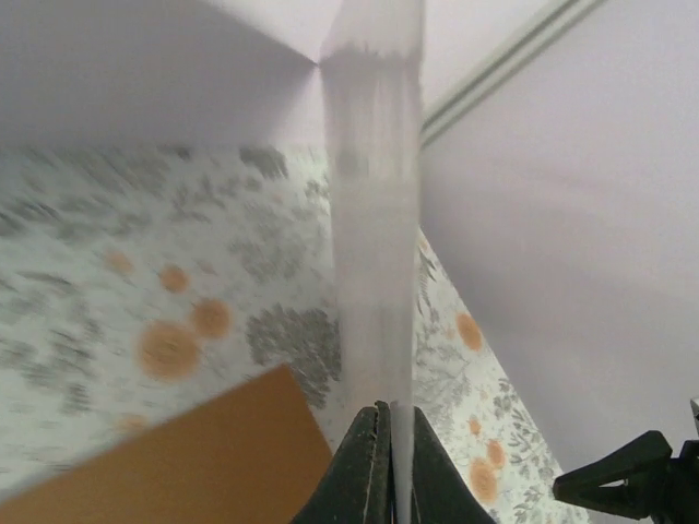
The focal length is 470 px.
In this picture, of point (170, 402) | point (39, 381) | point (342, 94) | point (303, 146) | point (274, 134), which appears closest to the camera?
point (39, 381)

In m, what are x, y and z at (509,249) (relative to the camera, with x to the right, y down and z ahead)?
(0.208, -0.016, 0.602)

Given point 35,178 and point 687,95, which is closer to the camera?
point 35,178

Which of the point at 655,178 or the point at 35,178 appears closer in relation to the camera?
the point at 35,178

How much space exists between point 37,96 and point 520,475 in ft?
1.758

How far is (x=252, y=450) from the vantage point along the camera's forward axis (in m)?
0.318

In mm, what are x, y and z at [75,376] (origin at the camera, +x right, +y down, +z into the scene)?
(-154, 64, 275)

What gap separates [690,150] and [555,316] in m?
0.239

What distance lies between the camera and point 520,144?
0.567 m

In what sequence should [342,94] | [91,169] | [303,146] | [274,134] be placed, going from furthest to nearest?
1. [303,146]
2. [274,134]
3. [342,94]
4. [91,169]

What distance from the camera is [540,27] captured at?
1.673 feet

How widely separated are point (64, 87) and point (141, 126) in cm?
7.1

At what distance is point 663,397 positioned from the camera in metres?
0.524

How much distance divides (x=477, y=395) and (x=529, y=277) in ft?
0.572

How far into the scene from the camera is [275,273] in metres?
0.411

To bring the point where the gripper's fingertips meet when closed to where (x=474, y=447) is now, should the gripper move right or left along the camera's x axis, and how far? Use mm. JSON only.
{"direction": "right", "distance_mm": 119}

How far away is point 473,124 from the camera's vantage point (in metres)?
0.598

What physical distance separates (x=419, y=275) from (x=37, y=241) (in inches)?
14.84

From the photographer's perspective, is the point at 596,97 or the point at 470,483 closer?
the point at 470,483

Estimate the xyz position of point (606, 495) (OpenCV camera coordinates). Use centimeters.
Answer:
(17.8, 16.2, 31.4)

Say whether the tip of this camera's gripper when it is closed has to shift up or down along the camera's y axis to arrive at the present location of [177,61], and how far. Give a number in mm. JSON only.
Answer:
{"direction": "up", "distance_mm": 165}

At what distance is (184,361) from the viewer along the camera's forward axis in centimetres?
31.9

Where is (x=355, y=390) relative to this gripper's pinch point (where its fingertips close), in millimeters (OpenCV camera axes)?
(-3, 73, 300)

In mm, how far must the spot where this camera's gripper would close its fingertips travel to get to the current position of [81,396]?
240

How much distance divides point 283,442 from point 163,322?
117 millimetres

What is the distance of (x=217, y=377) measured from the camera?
0.330m

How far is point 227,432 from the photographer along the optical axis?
313 millimetres
